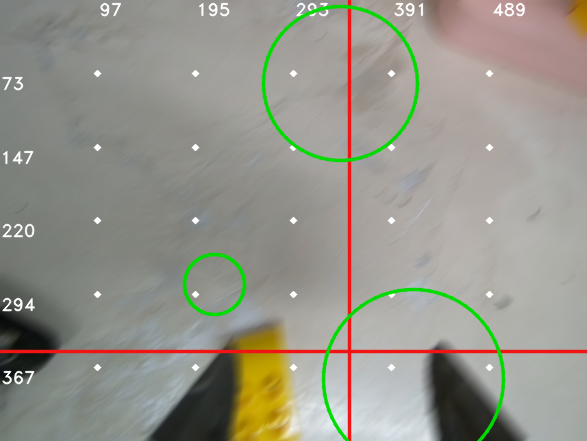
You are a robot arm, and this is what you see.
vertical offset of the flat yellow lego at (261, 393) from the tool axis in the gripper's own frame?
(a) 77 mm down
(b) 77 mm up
(a) 77 mm down

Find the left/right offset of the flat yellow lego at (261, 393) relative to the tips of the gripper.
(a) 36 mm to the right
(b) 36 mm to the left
(b) 36 mm to the left

